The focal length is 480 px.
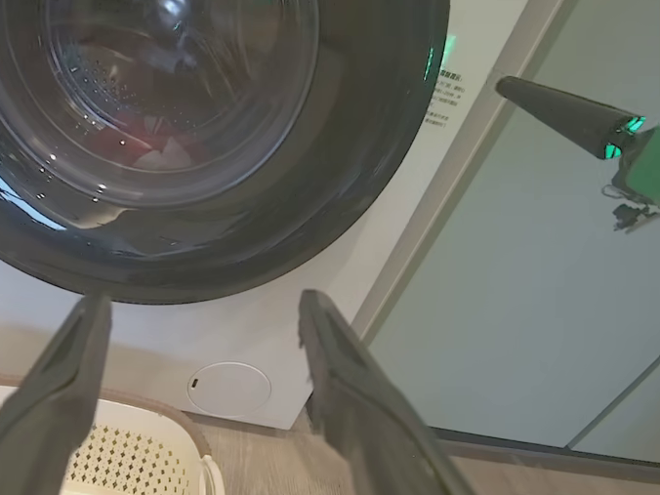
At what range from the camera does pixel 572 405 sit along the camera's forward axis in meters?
0.786

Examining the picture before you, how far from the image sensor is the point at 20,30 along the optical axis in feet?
1.231

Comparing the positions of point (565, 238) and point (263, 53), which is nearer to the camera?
point (263, 53)

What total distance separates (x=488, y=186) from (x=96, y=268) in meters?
0.408

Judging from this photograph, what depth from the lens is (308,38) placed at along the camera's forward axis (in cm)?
40.2

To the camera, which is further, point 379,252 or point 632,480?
point 632,480

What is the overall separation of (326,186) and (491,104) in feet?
0.554

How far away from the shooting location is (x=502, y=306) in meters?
0.636

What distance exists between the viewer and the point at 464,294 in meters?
0.612

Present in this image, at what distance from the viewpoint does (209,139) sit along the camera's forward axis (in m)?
0.444

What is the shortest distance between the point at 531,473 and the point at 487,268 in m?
0.503

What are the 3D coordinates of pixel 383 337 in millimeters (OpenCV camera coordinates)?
(64, 112, 629)

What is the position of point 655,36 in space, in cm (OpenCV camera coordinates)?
(28.1, -18.5, 47.8)

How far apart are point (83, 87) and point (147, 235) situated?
0.504 feet

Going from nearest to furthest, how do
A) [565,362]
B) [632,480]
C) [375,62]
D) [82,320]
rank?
[82,320] → [375,62] → [565,362] → [632,480]

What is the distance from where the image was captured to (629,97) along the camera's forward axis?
1.662 ft

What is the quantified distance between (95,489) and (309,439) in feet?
1.085

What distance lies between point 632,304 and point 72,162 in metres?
0.682

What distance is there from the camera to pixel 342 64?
16.10 inches

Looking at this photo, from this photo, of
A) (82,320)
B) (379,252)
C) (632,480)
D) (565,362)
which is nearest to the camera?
(82,320)

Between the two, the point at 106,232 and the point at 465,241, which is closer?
the point at 106,232

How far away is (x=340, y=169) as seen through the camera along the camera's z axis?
44.7cm

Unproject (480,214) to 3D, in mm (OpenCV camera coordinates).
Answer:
(153, -35, 548)
